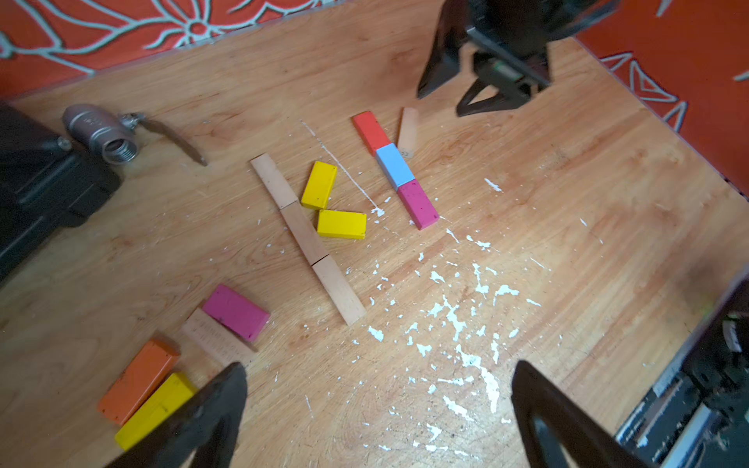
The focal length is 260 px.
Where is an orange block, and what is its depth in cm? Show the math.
Pixel: (154, 361)
Opposite edges: (124, 371), (152, 393)
Apparent size = √((152 - 124)² + (393 - 371)²) = 36 px
Actual size ≈ 3.2 cm
Depth = focal length · actual size / apparent size = 260 · 3.2 / 36 = 23.1 cm
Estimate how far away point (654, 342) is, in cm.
33.2
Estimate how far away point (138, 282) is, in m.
0.28
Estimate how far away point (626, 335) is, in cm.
33.1
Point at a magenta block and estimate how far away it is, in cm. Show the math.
Pixel: (243, 317)
Opposite edges: (211, 295), (261, 330)
Apparent size = √((261 - 211)² + (330 - 295)²) = 61 px
Actual size ≈ 6.3 cm
Depth = focal length · actual size / apparent size = 260 · 6.3 / 61 = 26.9 cm
